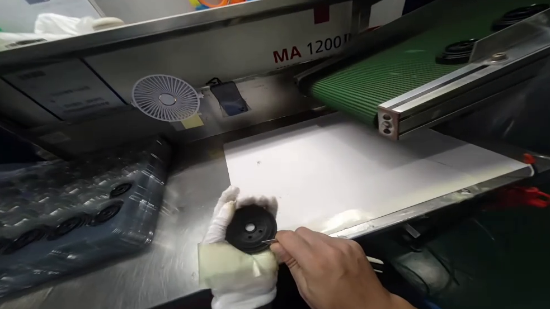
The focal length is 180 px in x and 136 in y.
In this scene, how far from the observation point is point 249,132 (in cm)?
106.8

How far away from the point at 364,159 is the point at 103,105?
0.839 metres

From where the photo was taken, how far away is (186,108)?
44.5cm

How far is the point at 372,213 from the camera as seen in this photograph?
32.3 centimetres

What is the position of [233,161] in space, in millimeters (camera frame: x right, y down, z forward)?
(-124, 27, 524)

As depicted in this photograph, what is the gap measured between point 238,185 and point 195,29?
0.528 meters

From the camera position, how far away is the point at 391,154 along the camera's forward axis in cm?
43.8

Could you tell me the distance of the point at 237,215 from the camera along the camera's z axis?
238mm

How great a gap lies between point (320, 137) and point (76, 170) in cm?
78.3

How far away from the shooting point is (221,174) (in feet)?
1.588

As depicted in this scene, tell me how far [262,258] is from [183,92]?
0.471m

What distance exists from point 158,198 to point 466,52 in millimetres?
717

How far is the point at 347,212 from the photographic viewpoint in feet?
1.097

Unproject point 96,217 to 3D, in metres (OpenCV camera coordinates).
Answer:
(-0.359, 0.167, 0.348)

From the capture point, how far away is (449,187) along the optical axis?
13.46 inches

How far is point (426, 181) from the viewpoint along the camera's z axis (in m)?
0.361

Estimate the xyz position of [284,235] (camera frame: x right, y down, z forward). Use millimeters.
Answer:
(9, 118, 203)

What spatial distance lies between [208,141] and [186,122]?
0.922 feet
